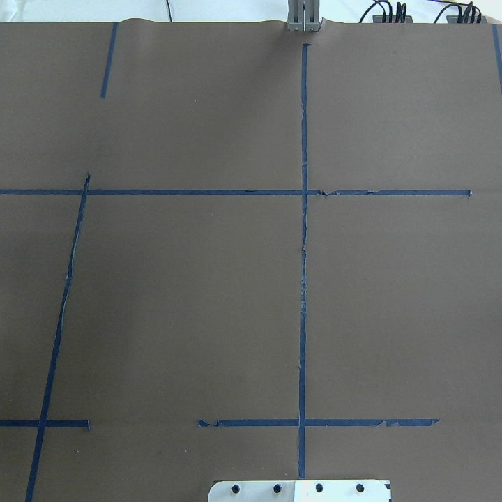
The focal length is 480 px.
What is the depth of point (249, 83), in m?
0.980
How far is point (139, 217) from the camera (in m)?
0.877
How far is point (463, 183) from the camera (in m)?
0.903
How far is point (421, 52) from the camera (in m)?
1.015
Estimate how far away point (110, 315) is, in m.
0.816
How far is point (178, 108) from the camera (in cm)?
96.2
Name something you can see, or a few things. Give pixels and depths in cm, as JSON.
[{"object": "aluminium frame post", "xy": [303, 15], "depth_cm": 99.4}]
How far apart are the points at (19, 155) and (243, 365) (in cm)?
59.8
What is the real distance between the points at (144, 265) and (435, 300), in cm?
50.7
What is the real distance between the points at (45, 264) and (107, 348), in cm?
19.6
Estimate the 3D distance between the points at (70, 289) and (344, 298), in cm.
46.8
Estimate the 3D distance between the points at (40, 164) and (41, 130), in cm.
7.7
